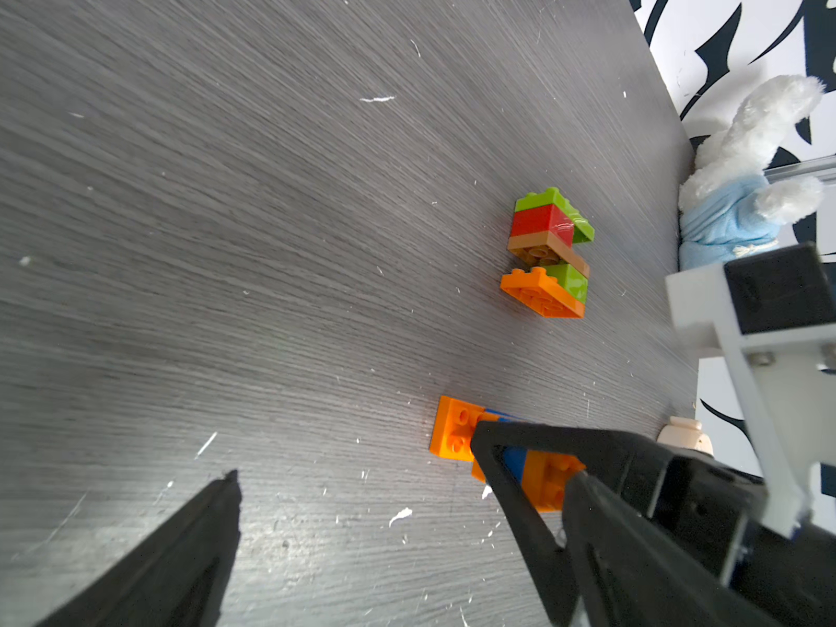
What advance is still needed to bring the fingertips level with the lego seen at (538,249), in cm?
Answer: About 17.6 centimeters, forward only.
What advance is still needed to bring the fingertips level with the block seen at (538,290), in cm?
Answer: About 15.5 centimeters, forward only.
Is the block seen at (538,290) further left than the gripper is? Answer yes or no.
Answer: no
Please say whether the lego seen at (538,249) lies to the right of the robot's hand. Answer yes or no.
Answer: yes
